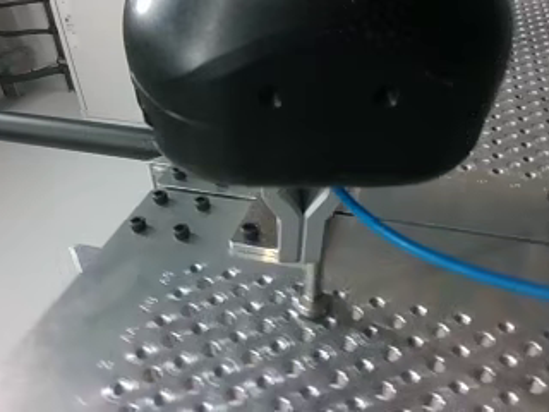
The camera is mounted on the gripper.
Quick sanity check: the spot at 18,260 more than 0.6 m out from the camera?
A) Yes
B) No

A)

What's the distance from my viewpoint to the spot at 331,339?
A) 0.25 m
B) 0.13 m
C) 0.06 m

A)

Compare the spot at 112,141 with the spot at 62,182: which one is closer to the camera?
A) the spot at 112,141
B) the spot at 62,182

A)

